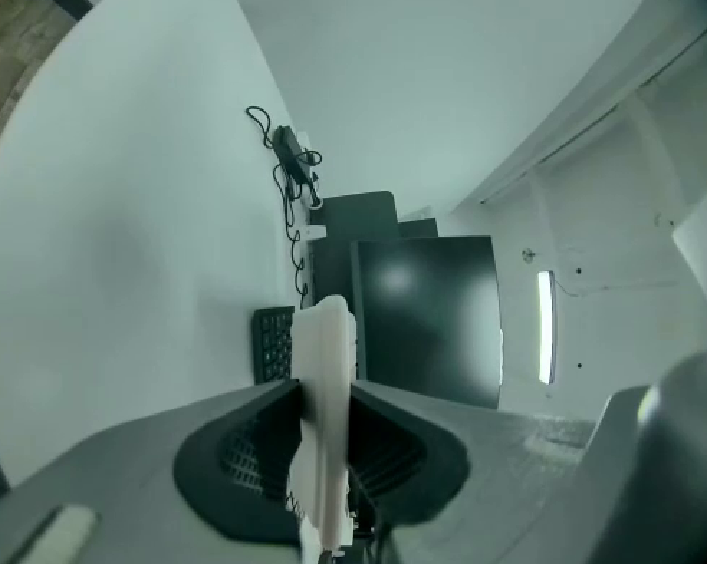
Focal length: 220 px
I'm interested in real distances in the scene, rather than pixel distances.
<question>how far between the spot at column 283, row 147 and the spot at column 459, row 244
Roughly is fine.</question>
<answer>roughly 39 centimeters</answer>
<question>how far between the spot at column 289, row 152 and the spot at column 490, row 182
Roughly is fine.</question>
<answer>roughly 316 centimeters</answer>
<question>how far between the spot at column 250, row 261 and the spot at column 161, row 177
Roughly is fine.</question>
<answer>roughly 14 centimeters</answer>
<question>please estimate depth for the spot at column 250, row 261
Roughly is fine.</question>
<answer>roughly 24 centimeters</answer>
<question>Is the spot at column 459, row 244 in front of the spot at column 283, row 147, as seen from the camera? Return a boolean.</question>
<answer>false</answer>
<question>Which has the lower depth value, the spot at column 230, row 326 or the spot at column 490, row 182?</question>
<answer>the spot at column 230, row 326</answer>
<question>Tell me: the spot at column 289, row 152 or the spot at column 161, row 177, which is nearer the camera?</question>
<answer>the spot at column 161, row 177</answer>
